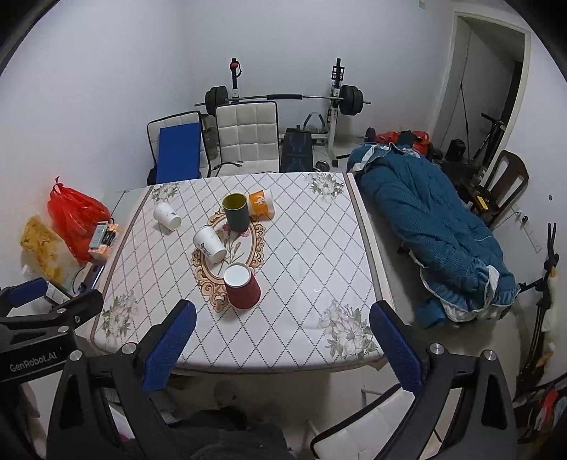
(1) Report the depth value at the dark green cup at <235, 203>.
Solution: I'd estimate 61.8cm.
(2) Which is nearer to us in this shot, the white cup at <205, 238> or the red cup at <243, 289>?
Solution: The red cup, by the look of it.
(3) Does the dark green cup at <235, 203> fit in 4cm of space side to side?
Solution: No.
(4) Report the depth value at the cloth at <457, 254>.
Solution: 86.2cm.
